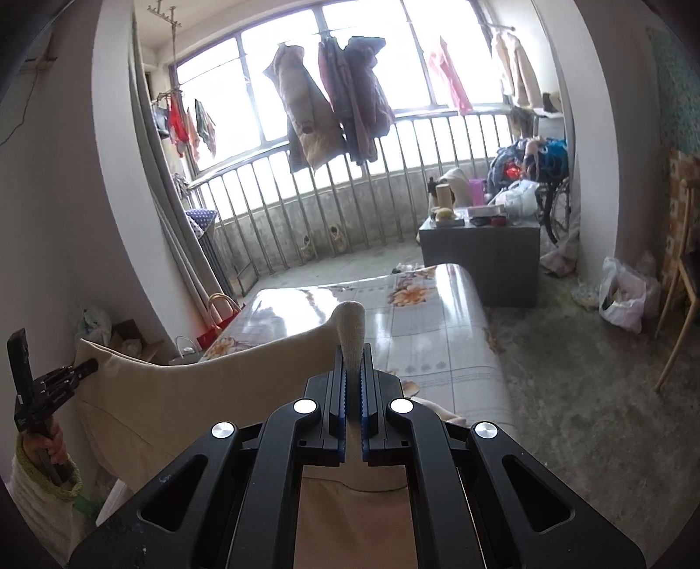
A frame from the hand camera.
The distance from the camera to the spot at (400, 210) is 83 inches.
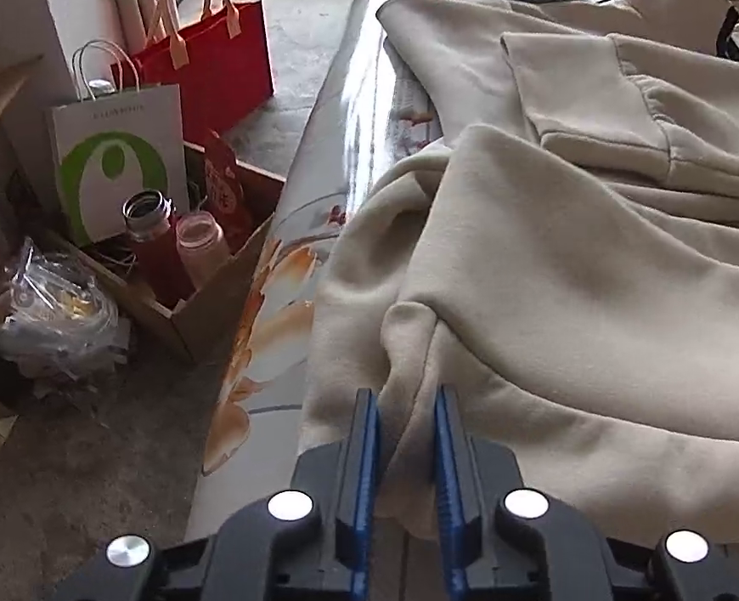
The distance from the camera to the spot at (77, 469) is 24 inches.
